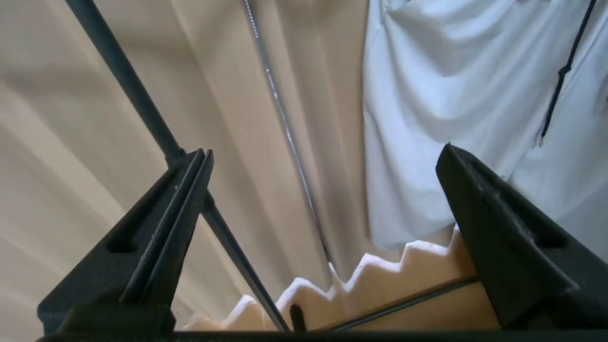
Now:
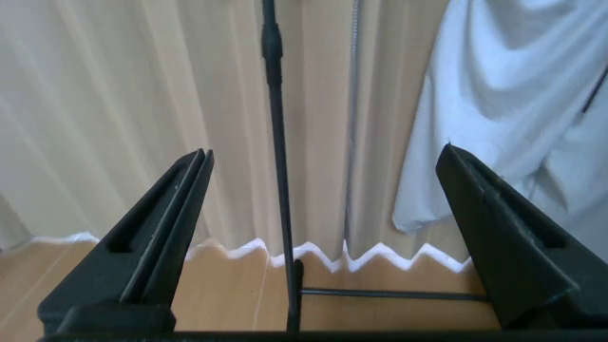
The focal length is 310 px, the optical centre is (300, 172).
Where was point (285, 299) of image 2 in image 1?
out of view
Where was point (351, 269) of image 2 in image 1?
[347, 290]
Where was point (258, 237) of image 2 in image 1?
[245, 295]
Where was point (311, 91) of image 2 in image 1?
[248, 154]
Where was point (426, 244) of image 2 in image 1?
[409, 241]
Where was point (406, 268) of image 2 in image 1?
[397, 270]
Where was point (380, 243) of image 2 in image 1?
[366, 254]
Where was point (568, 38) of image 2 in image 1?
[503, 62]
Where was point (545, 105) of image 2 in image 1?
[498, 127]
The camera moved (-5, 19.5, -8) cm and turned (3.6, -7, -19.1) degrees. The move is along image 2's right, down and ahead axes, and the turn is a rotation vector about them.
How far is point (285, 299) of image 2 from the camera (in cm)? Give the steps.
Same point in image 1: out of view, so can't triangulate
Depth by eye ≈ 103.9 cm
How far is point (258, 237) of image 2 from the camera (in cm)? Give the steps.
Same point in image 1: (245, 295)
Lens distortion: small
Without the rotation = (245, 295) rotated by (-3.6, 7, 19.1) degrees = (242, 296)
Parallax in y = 296 - 237 = 59 px
Pixels from centre = 296 - 172 = 124 px
Depth = (focal length × move down - pixels from centre × move ahead) / parallax = (310 × 19.5 - 124 × (-8)) / 59 = (6045 - (-992)) / 59 = 7037 / 59 = 119.3 cm
